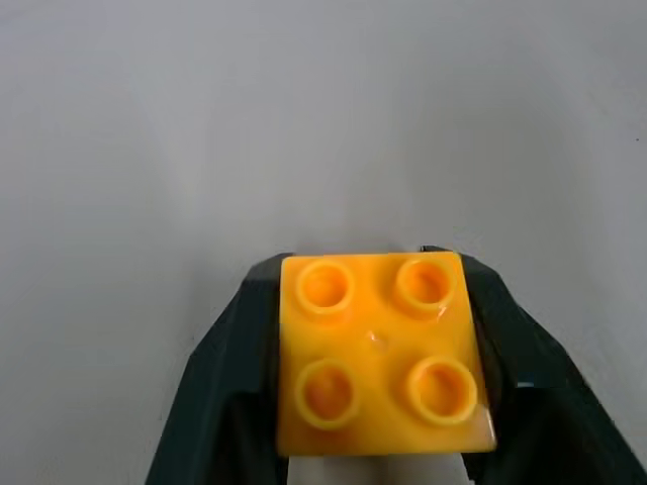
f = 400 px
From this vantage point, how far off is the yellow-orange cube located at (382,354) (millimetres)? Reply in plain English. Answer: The yellow-orange cube located at (382,354) sits 66 millimetres from the camera.
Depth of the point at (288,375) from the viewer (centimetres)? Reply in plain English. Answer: The depth of the point at (288,375) is 6.6 centimetres.
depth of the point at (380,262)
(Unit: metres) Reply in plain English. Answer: In camera coordinates, the point at (380,262) has a depth of 0.073 metres.
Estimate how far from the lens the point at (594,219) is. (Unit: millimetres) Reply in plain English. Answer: Along the camera's viewing axis, the point at (594,219) is 115 millimetres out.
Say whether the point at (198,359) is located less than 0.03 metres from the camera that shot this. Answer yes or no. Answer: no
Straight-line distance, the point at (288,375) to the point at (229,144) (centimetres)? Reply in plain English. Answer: A string stretched from the point at (288,375) to the point at (229,144) would measure 9.1 centimetres.
